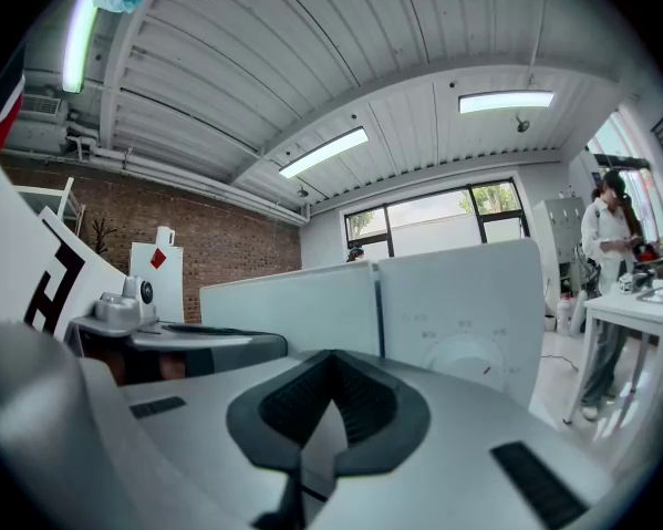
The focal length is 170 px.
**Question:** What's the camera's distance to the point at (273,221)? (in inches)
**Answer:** 130.5

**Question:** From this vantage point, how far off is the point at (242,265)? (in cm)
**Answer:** 260.8

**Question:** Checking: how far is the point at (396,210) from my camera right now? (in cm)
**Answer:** 312.1

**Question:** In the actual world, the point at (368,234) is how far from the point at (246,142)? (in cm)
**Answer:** 268.8

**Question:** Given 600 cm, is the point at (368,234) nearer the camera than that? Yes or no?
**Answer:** yes

